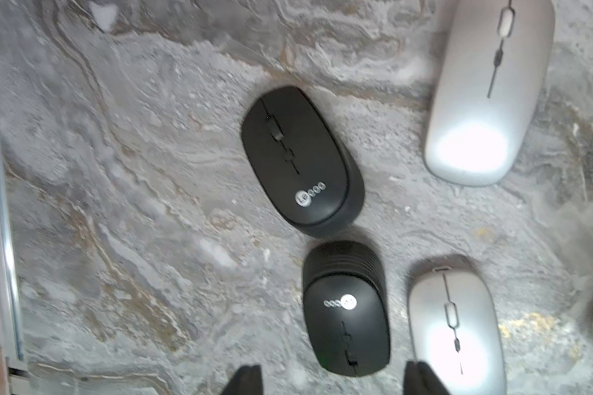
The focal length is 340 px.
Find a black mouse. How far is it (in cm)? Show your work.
Location: (306, 170)
Endpoints: (257, 99), (343, 227)
Size in the image = sqrt((343 - 257)^2 + (227 - 99)^2) = 154 px
Actual size ≈ 9.5 cm
Depth = focal length * actual size / size in the image = 340 * 9.5 / 154 = 21.0 cm
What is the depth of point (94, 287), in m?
0.282
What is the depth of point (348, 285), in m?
0.217
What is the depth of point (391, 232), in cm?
23.7
